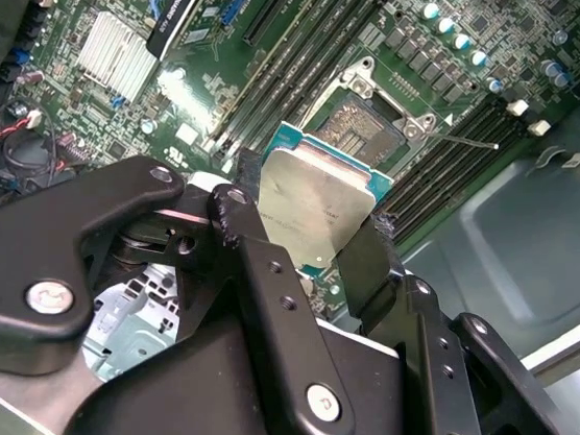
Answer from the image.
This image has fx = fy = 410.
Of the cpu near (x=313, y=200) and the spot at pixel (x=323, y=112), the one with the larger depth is the spot at pixel (x=323, y=112).
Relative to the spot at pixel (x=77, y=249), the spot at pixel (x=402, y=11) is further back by 17.9 cm.
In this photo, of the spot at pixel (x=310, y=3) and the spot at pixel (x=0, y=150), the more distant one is the spot at pixel (x=0, y=150).
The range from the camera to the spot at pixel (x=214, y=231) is 10.5 cm.
